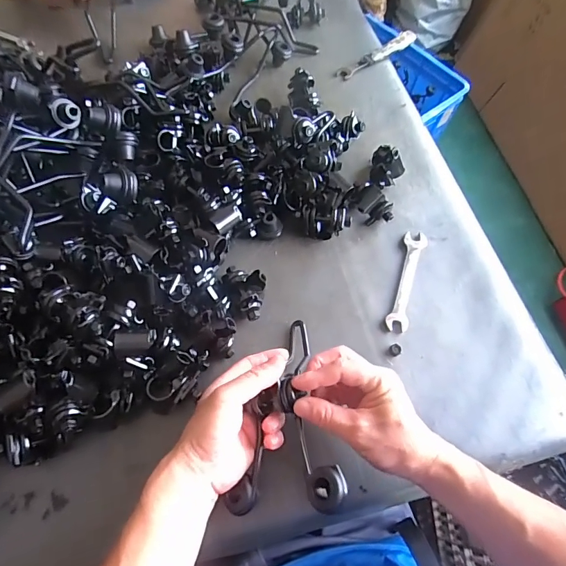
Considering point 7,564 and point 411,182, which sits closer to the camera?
point 7,564

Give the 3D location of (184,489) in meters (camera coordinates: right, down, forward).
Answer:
(-0.078, 0.164, 0.310)

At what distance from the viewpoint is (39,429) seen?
1.165 feet

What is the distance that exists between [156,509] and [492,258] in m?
0.489

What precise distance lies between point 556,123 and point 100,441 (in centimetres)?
174.6

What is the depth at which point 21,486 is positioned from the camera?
14.51 inches

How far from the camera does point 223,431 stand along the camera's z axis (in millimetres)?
322

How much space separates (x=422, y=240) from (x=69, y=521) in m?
0.505

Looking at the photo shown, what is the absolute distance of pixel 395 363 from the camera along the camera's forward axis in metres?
0.447

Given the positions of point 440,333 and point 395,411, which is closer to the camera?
point 395,411

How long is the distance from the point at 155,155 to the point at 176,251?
6.30 inches

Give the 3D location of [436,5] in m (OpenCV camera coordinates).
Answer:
(0.651, -1.174, 1.651)

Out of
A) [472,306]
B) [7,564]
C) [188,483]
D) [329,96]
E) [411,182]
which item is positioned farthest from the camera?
[329,96]

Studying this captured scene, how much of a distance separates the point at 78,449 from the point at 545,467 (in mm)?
1046

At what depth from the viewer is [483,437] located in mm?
413

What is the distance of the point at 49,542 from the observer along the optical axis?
0.367m

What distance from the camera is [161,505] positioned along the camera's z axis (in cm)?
30.0

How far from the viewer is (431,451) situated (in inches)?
12.74

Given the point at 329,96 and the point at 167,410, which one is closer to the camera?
the point at 167,410

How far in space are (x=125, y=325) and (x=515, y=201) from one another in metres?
1.581

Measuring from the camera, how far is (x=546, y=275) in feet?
4.552

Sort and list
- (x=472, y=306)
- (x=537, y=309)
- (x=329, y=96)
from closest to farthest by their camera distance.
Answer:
1. (x=472, y=306)
2. (x=329, y=96)
3. (x=537, y=309)

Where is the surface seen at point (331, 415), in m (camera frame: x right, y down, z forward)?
(0.042, 0.114, 0.337)
